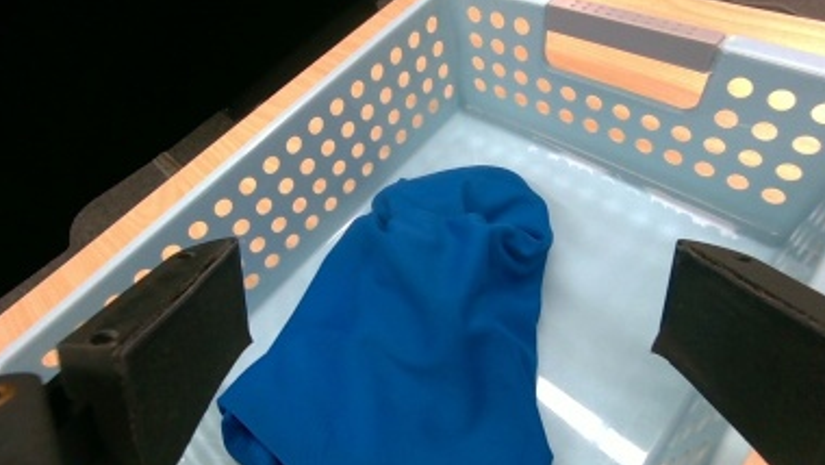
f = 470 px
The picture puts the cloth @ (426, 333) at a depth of 0.178 m.
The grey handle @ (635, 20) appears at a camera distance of 0.204 m.
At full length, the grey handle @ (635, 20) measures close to 0.075 m.
